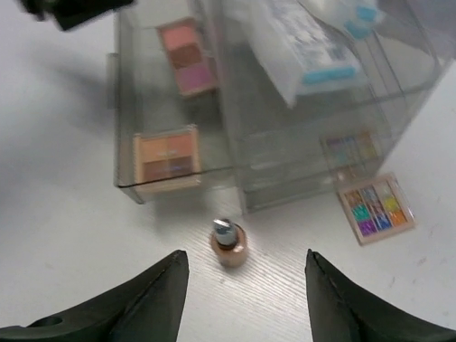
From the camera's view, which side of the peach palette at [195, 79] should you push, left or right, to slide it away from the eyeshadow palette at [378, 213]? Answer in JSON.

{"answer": "right"}

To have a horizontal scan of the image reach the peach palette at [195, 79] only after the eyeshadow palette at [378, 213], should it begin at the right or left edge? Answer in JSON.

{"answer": "right"}

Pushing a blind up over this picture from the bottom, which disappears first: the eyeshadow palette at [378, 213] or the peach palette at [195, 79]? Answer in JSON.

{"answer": "the eyeshadow palette"}

